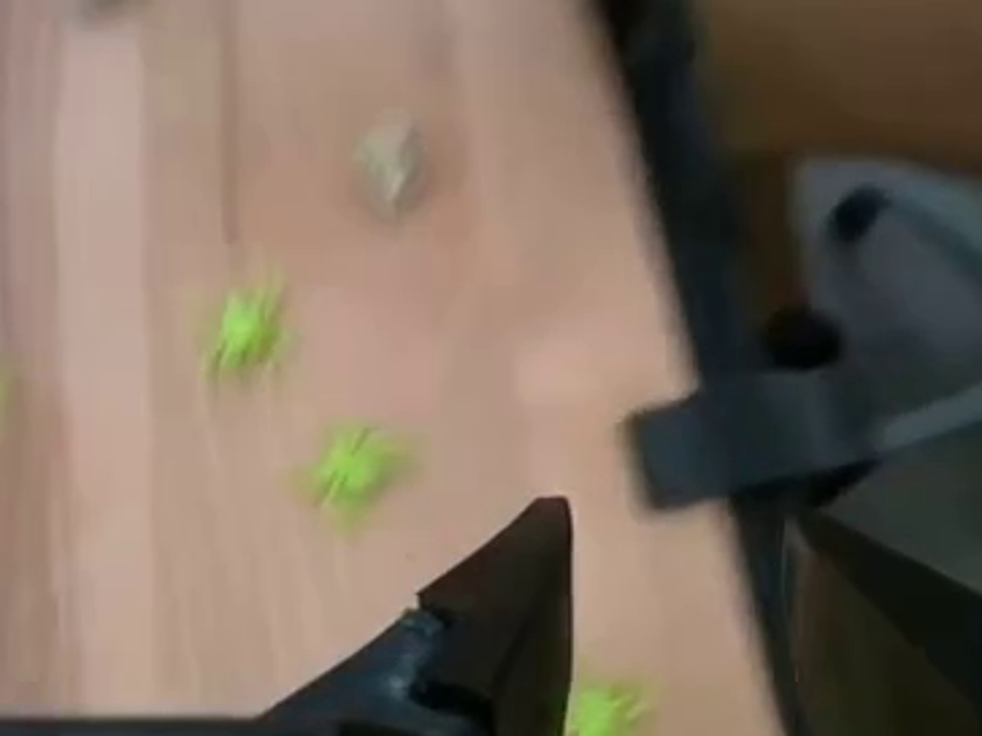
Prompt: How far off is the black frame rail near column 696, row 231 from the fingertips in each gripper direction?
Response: Right 2.0 cm / up 1.5 cm / forward 14.9 cm.

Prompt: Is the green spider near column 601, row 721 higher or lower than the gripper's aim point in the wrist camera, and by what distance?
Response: Down 8.2 cm.

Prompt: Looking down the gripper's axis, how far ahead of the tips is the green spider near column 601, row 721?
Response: 6.6 cm.

